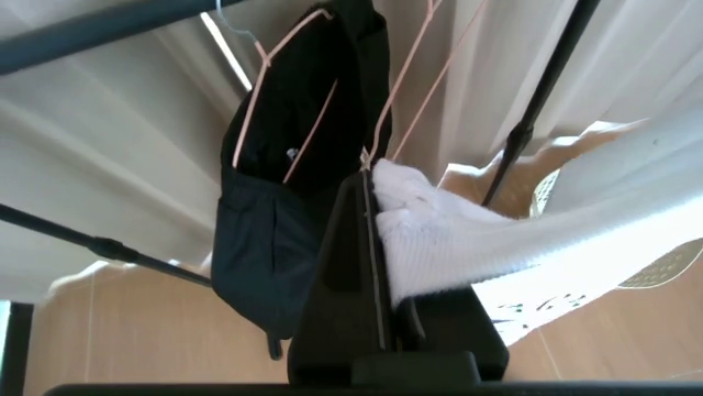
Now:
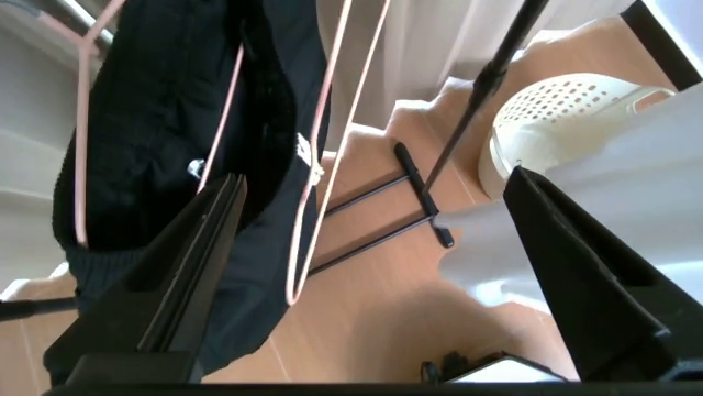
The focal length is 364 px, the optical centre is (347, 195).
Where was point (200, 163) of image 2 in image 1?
[295, 151]
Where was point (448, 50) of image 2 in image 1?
[499, 123]
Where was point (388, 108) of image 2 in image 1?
[441, 166]
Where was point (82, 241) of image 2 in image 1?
[234, 166]
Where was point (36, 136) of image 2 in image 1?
[169, 135]
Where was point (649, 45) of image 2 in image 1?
out of view
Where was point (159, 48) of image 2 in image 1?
[292, 73]
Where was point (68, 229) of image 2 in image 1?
[226, 160]
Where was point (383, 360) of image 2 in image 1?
out of view
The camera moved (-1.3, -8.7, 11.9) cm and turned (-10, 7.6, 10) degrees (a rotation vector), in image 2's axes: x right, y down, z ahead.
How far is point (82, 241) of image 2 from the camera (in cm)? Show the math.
Match in image 1: (234, 166)
Lens distortion: small
Without the rotation = (234, 166) rotated by (10, -7.6, -10) degrees = (165, 124)
Parallax in y = 124 − 241 = -117 px
Pixels from centre = 124 − 195 = -71 px
Depth = (focal length × move down − pixels from centre × move ahead) ÷ parallax = (364 × (-8.7) − (-71) × 11.9) ÷ (-117) = (-3166.8 − (-844.9)) ÷ (-117) = -2321.9 ÷ (-117) = 19.8 cm
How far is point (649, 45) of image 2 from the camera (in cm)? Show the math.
Match in image 1: out of view, so can't triangulate
Estimated depth ≈ 131.3 cm
